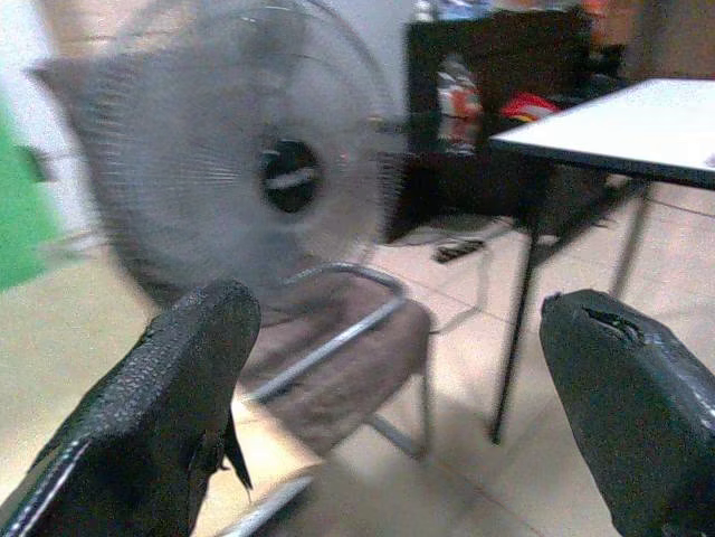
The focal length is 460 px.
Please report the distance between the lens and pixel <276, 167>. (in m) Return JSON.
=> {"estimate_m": 0.519}
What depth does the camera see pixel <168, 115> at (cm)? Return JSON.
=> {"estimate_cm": 46.1}
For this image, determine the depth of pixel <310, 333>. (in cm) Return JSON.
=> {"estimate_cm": 69.6}
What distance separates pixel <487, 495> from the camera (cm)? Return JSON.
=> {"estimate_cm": 85.1}
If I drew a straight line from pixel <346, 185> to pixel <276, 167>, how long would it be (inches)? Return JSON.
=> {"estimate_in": 3.9}
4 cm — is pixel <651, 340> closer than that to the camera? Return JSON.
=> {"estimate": false}
